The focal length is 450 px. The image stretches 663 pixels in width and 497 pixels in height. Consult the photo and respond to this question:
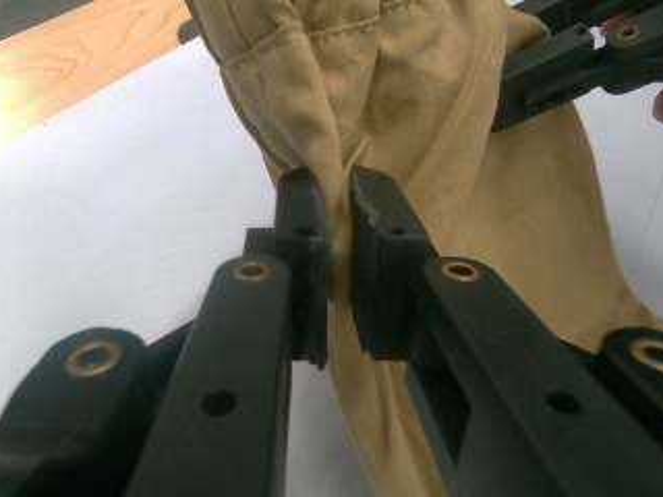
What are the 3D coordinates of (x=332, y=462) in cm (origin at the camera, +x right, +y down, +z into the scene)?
(0.0, 8.4, 17.6)

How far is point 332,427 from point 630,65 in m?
0.161

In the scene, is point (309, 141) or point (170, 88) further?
point (170, 88)

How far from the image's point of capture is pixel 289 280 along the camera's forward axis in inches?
2.96

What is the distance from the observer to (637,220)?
0.944 ft

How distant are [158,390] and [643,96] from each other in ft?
1.397

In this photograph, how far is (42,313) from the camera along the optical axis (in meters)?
0.179

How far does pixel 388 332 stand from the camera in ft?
0.288

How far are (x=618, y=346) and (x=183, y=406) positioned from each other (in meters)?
0.058

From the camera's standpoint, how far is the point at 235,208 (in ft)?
0.739

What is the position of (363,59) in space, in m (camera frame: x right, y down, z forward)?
(0.007, -0.043, 0.102)

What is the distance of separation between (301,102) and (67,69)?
0.260 m

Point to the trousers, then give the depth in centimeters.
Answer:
[440, 114], 11.3 centimeters

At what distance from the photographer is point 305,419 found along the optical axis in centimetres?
18.2

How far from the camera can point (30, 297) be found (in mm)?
182

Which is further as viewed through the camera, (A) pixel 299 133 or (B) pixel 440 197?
(B) pixel 440 197

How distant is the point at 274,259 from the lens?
0.262 feet

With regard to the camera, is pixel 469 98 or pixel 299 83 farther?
pixel 469 98
